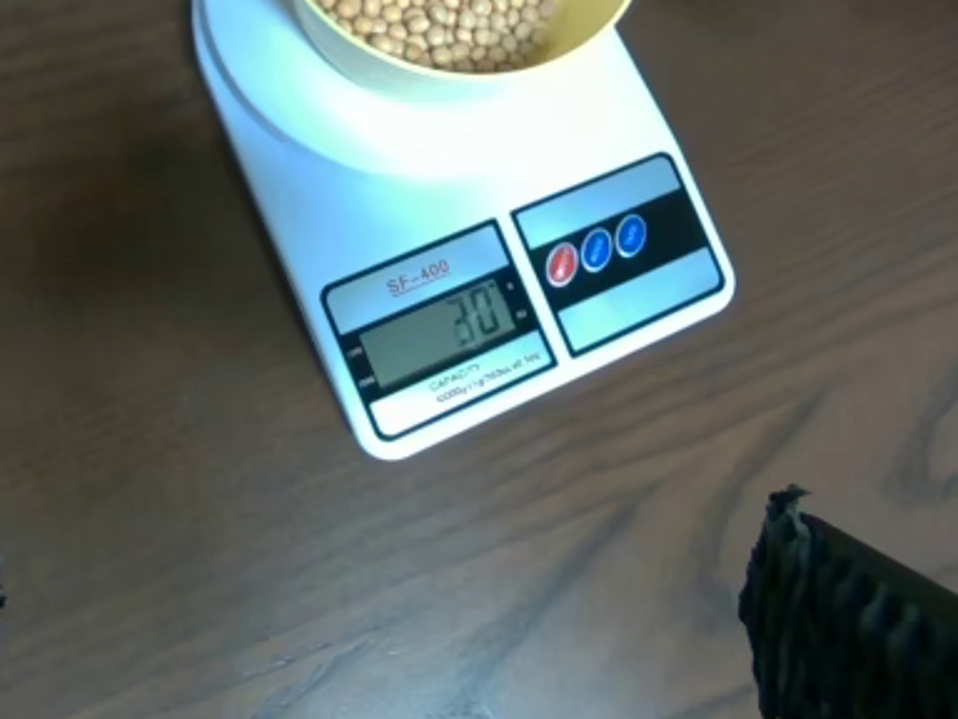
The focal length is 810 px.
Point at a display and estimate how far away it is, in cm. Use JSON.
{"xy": [465, 320], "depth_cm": 27.8}
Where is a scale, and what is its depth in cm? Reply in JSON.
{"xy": [495, 233], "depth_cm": 28.2}
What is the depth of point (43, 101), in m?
0.296
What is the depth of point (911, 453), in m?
0.305
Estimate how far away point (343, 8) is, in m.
0.265
